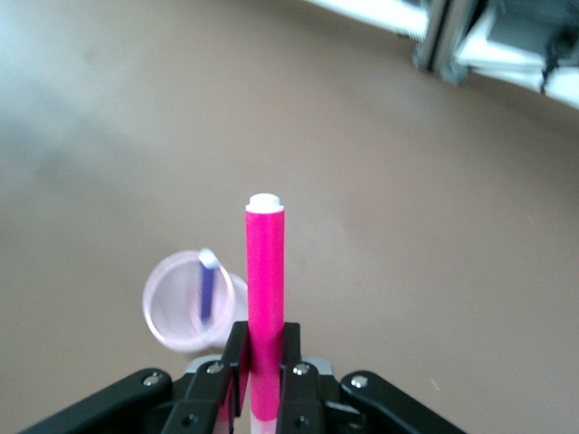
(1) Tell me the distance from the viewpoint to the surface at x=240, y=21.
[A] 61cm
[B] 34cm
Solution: A
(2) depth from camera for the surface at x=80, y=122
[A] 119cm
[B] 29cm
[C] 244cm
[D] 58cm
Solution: D
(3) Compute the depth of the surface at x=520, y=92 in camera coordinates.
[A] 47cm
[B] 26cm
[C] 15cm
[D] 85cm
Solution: A
